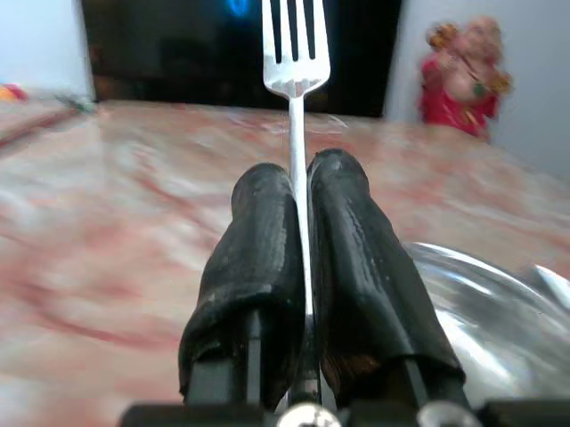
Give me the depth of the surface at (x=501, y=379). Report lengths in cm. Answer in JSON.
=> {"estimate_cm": 22.5}
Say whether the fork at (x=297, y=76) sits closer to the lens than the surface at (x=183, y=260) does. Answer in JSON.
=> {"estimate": true}
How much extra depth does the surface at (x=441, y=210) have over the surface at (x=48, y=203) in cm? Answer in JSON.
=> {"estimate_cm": 9.3}
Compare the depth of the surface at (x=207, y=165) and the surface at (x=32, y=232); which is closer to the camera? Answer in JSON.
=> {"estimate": "surface at (x=32, y=232)"}
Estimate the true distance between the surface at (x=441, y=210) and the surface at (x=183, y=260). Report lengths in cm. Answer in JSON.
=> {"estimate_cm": 34.8}
